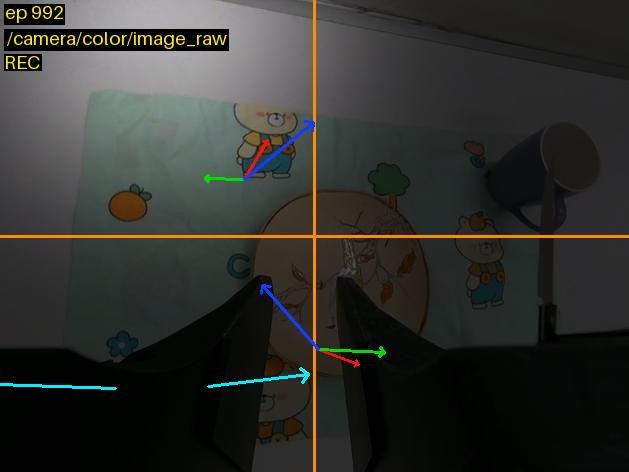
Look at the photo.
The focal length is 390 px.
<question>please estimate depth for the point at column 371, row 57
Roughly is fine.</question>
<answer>49 centimetres</answer>
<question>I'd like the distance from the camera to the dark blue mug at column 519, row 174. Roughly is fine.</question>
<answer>44 centimetres</answer>
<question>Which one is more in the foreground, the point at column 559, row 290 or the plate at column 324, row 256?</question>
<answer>The plate at column 324, row 256</answer>
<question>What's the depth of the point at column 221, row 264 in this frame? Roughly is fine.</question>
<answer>39 centimetres</answer>
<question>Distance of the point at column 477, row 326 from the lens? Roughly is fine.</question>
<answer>45 centimetres</answer>
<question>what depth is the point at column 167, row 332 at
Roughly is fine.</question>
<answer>37 centimetres</answer>
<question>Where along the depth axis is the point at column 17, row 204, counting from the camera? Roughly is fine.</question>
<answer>36 centimetres</answer>
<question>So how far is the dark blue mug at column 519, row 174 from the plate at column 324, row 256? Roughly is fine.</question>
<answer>24 centimetres</answer>
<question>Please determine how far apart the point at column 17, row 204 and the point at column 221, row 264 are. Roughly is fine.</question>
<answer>20 centimetres</answer>
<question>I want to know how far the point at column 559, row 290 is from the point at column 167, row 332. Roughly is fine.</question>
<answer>47 centimetres</answer>
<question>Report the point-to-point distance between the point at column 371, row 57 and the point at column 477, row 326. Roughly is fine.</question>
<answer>36 centimetres</answer>
